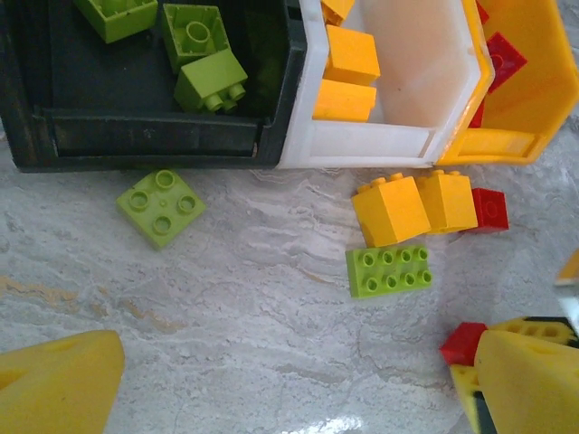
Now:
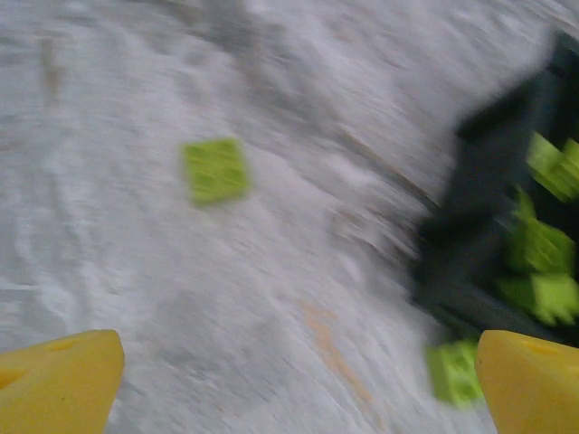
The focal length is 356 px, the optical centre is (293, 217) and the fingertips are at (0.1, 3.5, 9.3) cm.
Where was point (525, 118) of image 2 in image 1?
out of view
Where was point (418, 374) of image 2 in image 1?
[126, 238]
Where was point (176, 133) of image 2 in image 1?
out of view
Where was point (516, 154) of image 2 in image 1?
out of view
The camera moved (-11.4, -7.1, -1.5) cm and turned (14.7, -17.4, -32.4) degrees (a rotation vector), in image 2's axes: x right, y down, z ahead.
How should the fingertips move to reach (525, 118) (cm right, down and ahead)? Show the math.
Match in image 1: out of view, so can't triangulate
Depth: about 19.1 cm
Right of the camera: about 12.6 cm
Down from the camera: about -5.4 cm
From the fingertips = (right, down, depth) - fingertips = (12.6, -5.4, 19.1) - (0.1, 3.5, 9.3) = (12.5, -8.9, 9.8) cm
Would closing now pinch that exact spot? no
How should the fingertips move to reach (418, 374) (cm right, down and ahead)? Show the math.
Match in image 1: (126, 238)
Lens distortion: small
Corrected for the turn = (126, 238) rotated by (-14.7, 17.4, 32.4) degrees = (227, 263)
Shift in x = 227 - 418 = -191 px
Pixels from centre = 227 - 293 = -66 px
Depth = (focal length * move right - pixels from centre * move ahead) / shift = (356 * (-11.4) - (-66) * (-1.5)) / (-191) = (-4058.4 - 99) / (-191) = -4157.4 / (-191) = 21.8 cm
Right of the camera = (x - centre x) * depth / focal length = (418 - 293) * 21.8 / 356 = 7.7 cm
Down from the camera = (y - centre y) * depth / focal length = (374 - 217) * 21.8 / 356 = 9.6 cm
From the fingertips = (right, down, depth) - fingertips = (7.7, 9.6, 21.8) - (0.1, 3.5, 9.3) = (7.6, 6.1, 12.5) cm
Would closing now pinch that exact spot? no
